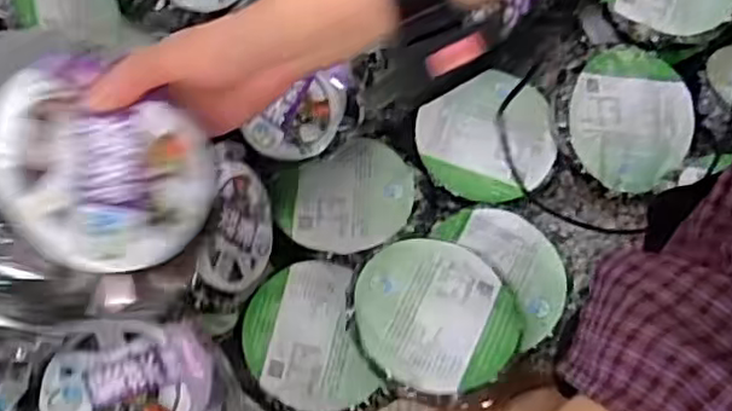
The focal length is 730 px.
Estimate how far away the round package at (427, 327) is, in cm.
69.6
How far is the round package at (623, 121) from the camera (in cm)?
79.3
